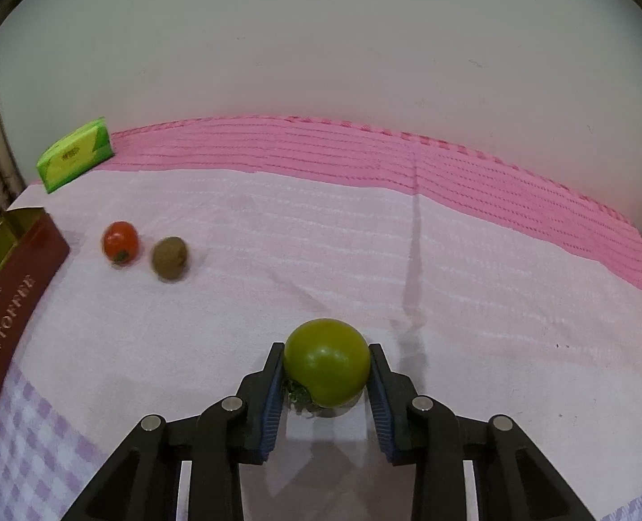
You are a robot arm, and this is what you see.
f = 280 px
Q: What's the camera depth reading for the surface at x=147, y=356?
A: About 12.1 centimeters
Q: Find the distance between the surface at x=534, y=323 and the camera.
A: About 13.7 centimeters
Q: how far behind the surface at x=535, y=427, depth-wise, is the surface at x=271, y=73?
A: About 20.8 centimeters
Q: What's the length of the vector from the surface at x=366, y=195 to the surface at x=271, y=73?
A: About 23.6 centimeters
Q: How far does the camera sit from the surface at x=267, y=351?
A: About 12.8 centimeters
